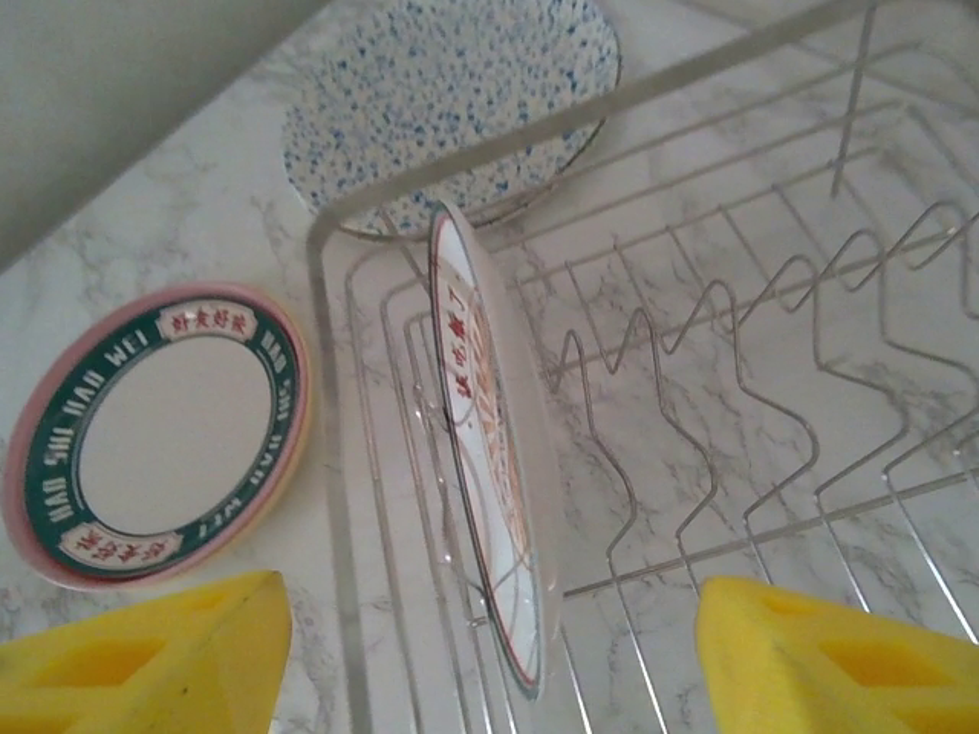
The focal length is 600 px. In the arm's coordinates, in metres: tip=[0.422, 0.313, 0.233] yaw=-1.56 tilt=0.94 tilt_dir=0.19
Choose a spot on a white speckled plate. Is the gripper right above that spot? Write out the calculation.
White speckled plate: at (433, 77)
Spot straight below the gripper: (601, 660)
Offset right in the picture ≈ -0.092 m
Offset up in the picture ≈ 0.398 m
Picture right, in the arm's axes = (cos(yaw), sin(yaw)) = (cos(-1.56), sin(-1.56)) = (0.011, -1.000)
Picture up, in the arm's axes = (-sin(yaw), cos(yaw)) = (1.000, 0.011)
Move = offset right × picture right + offset up × picture up = -0.092 × (0.011, -1.000) + 0.398 × (1.000, 0.011) = (0.397, 0.096) m
Target = tip + move = (0.422, 0.313) + (0.397, 0.096) = (0.819, 0.409) m
Distance to move = √(0.397² + 0.096²) = 0.408 m
Lined up (within 0.02 m)? 0.408 ≥ 0.02, so no
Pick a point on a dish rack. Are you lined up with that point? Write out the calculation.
Dish rack: at (742, 282)
Spot straight below the gripper: (601, 660)
Offset right in the picture ≈ 0.094 m
Offset up in the picture ≈ 0.191 m
Picture right, in the arm's axes = (cos(yaw), sin(yaw)) = (cos(-1.56), sin(-1.56)) = (0.011, -1.000)
Picture up, in the arm's axes = (-sin(yaw), cos(yaw)) = (1.000, 0.011)
Move = offset right × picture right + offset up × picture up = 0.094 × (0.011, -1.000) + 0.191 × (1.000, 0.011) = (0.192, -0.092) m
Target = tip + move = (0.422, 0.313) + (0.192, -0.092) = (0.614, 0.221) m
Distance to move = √(0.192² + (-0.092)²) = 0.213 m
Lined up (within 0.02 m)? 0.213 ≥ 0.02, so no
